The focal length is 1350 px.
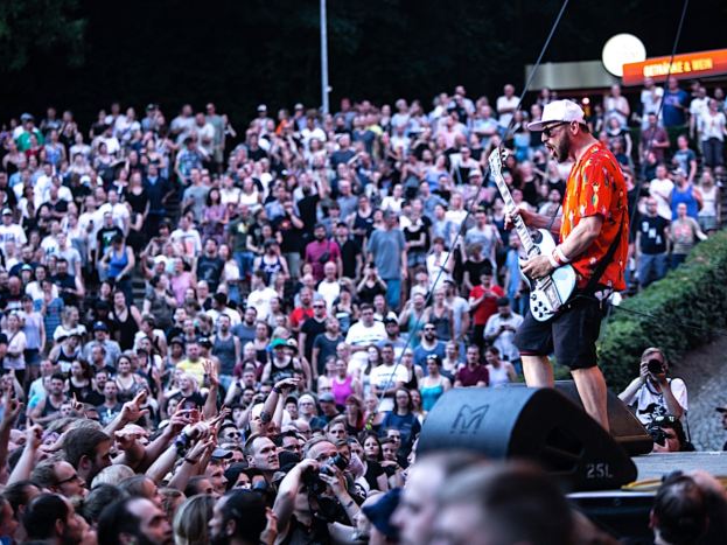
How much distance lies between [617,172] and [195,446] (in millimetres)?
2670

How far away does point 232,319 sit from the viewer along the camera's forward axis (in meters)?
17.5

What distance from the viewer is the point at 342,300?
17.9m

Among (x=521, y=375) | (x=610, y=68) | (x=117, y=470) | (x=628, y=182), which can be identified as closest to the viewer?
(x=117, y=470)

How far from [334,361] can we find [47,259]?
18.9 feet

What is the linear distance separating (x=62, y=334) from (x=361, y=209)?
4.89 m

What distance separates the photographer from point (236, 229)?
20.0 metres

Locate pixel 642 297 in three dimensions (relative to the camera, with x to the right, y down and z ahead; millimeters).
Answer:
(3570, 314, 17277)

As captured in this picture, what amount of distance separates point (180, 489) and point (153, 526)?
2.03 m

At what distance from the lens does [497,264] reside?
18.7 metres

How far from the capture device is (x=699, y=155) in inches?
885

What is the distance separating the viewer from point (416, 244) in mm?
18996

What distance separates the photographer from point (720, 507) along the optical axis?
4688 millimetres

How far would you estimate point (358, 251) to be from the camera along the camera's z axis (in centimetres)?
1933

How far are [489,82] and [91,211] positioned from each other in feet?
54.2

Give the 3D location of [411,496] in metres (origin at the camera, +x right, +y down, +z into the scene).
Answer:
(0.11, 0.53, 3.21)

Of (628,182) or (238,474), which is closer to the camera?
(238,474)

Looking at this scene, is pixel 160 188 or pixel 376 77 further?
pixel 376 77

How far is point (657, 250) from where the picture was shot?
18.8m

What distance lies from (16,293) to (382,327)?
5265 millimetres

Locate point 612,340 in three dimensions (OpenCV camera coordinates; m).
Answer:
(2.94, 0.80, 15.98)

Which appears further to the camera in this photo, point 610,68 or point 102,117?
point 610,68

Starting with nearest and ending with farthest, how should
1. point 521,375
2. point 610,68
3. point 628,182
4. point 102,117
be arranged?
point 521,375
point 628,182
point 102,117
point 610,68
